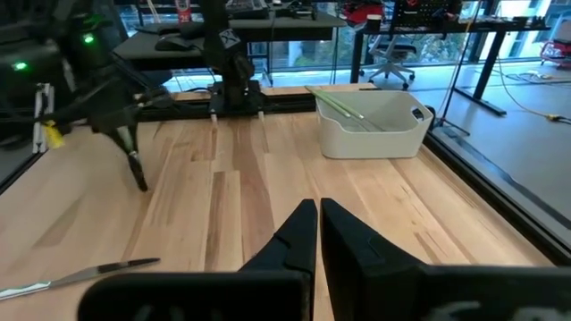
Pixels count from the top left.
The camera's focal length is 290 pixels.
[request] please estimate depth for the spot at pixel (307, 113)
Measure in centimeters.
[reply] Roughly 69.8 cm from the viewpoint.
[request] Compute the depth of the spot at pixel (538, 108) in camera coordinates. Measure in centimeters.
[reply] Looks like 284.8 cm.
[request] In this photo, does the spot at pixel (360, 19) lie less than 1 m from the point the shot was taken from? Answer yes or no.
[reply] no
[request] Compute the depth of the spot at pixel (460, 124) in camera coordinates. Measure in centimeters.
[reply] That's 260.5 cm.
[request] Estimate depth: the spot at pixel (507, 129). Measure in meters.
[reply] It's 2.530 m away.
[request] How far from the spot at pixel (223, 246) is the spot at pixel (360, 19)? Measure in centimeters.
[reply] Just about 248.1 cm.
